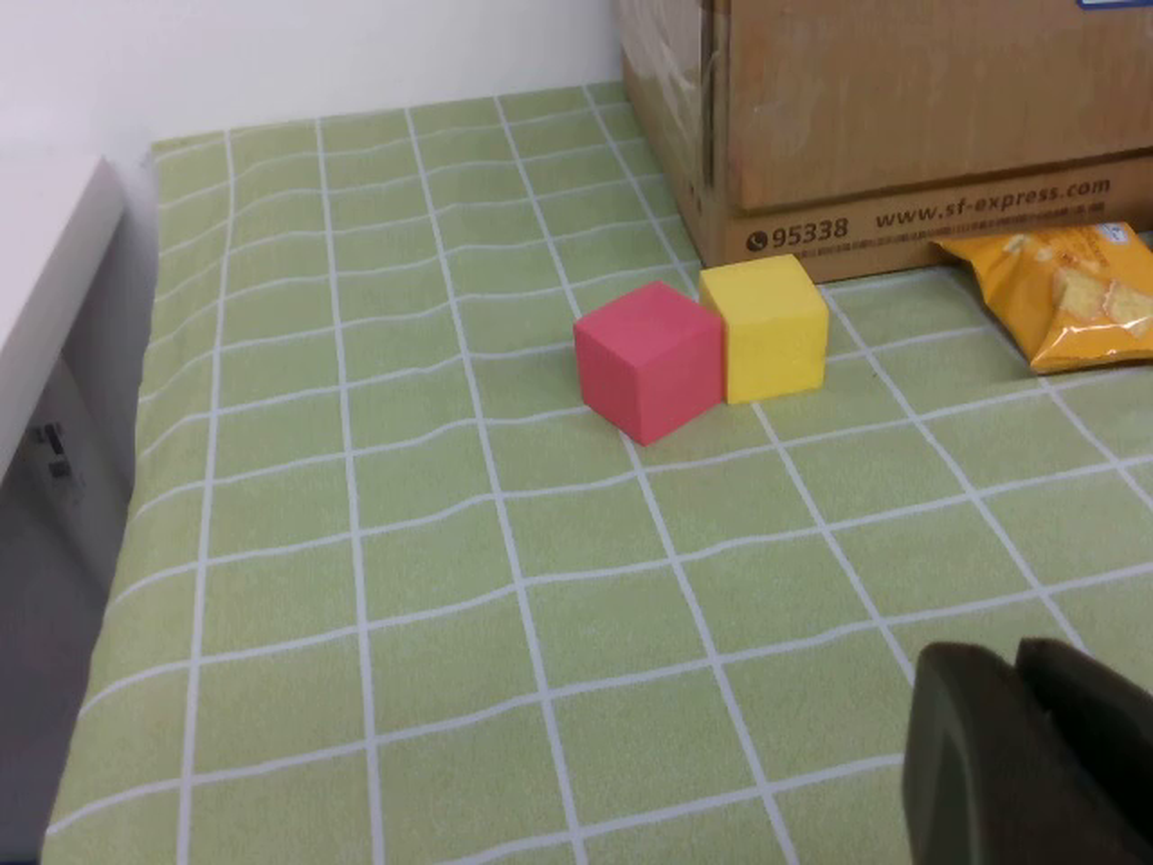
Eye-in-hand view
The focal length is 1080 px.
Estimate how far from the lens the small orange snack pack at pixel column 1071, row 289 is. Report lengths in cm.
The camera is 37.6 centimeters from the small orange snack pack at pixel column 1071, row 289.
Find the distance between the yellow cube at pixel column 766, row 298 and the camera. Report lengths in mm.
It's roughly 371 millimeters from the lens.
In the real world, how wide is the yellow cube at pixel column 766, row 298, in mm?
It measures about 35 millimeters.
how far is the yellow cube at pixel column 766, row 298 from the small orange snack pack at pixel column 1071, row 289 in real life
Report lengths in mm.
Around 105 millimeters, point to point.
